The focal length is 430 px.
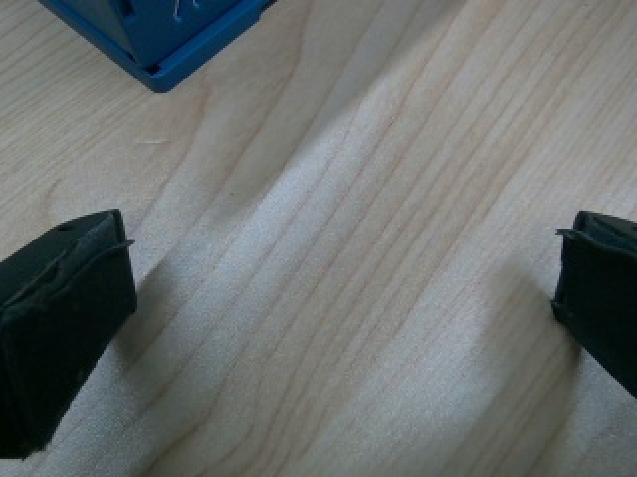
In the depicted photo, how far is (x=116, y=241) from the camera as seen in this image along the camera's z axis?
0.081 meters

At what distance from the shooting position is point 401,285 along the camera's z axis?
0.319 feet

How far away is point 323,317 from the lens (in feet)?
0.310

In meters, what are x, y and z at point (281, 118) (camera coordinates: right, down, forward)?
(-0.010, -0.032, 0.113)

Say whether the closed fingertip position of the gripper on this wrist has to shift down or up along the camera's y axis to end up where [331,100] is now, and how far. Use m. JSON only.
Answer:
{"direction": "up", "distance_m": 0.032}

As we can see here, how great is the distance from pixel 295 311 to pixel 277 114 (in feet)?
0.172

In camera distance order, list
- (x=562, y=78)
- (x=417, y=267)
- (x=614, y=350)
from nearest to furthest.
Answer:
1. (x=614, y=350)
2. (x=417, y=267)
3. (x=562, y=78)

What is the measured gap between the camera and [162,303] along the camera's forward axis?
0.313ft

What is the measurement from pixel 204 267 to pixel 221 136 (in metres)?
0.035

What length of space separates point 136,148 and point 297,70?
0.157 ft

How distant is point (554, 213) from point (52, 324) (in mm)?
106

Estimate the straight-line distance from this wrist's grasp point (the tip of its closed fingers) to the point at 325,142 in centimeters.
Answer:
2.1

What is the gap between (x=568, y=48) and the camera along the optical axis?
12.4cm

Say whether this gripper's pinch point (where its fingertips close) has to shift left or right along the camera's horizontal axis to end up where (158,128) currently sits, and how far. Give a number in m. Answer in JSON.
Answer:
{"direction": "left", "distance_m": 0.045}

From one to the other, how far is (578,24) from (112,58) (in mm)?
135

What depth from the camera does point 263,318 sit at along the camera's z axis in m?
0.094

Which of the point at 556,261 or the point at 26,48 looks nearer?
the point at 556,261

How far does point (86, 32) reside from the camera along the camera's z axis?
0.117m

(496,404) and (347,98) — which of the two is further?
(347,98)

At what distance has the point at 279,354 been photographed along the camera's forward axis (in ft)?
0.300

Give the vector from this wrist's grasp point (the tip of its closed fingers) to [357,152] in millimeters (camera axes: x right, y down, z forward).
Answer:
(6, -17, 2)

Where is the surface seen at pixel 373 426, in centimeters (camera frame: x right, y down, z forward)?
(1.1, 3.8, 8.7)

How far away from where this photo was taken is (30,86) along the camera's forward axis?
116 millimetres

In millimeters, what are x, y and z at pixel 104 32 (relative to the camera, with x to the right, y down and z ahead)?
(-56, -53, 111)

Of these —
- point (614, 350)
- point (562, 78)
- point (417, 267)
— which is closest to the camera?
point (614, 350)

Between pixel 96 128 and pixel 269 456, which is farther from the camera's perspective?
pixel 96 128

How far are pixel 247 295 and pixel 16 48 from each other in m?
0.100
